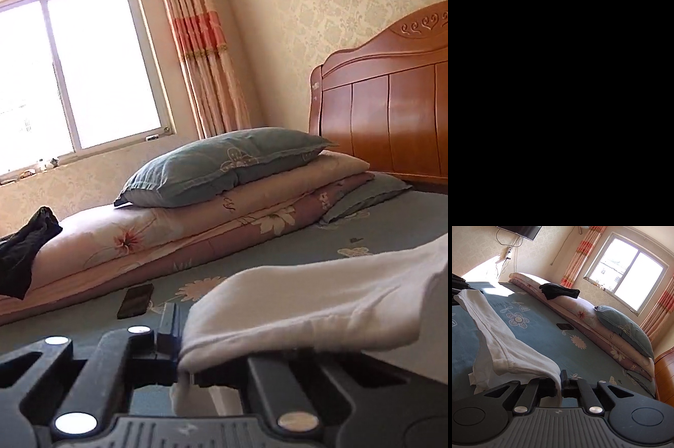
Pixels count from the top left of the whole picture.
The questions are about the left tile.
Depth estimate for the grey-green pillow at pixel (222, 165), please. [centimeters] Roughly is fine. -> Estimated at 112 cm.
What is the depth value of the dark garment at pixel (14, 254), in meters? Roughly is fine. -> 0.98 m, roughly.
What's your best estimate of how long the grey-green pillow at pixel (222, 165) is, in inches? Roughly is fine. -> I'd guess 29 in.
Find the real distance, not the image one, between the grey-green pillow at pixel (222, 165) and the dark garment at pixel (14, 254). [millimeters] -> About 662 mm.
